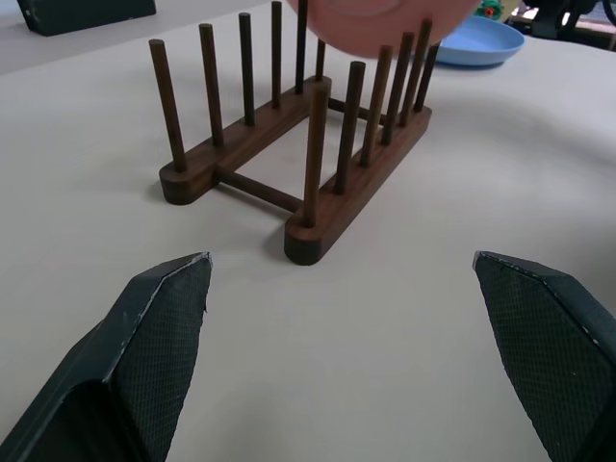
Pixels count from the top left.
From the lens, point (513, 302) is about 0.085 m away.
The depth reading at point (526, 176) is 0.298 m.
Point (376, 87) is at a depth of 0.224 m.
